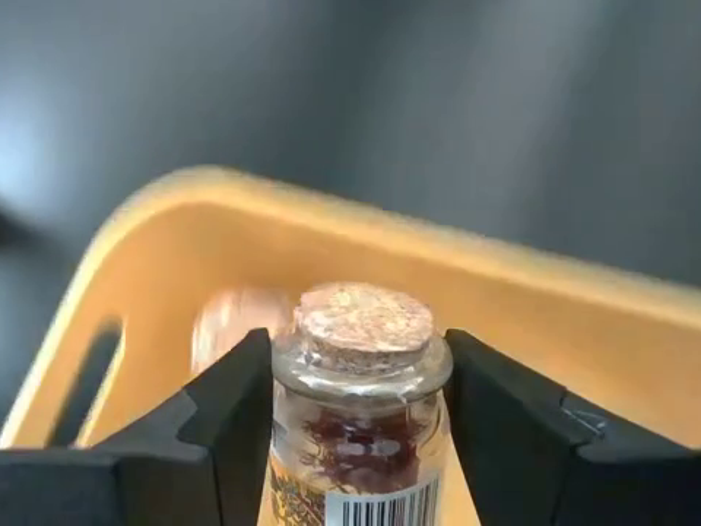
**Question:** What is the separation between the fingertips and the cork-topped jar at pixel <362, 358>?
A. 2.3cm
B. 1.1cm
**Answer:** A

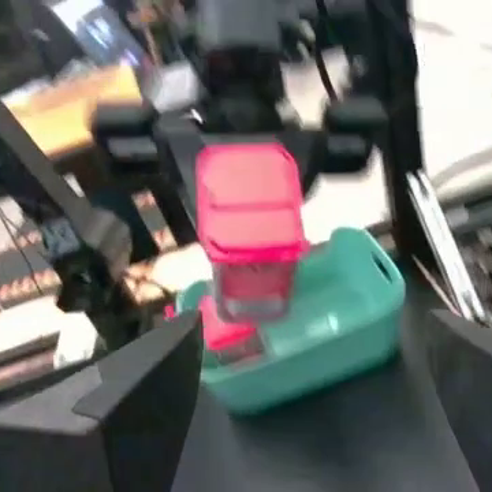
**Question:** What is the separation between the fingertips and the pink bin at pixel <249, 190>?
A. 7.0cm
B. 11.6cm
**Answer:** B

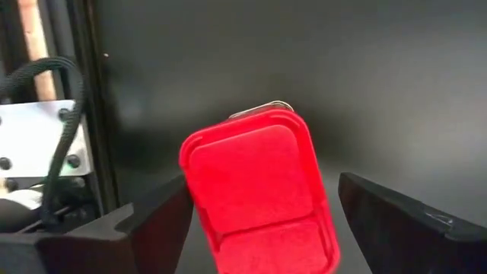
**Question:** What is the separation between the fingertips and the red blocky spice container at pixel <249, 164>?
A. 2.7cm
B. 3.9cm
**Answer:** A

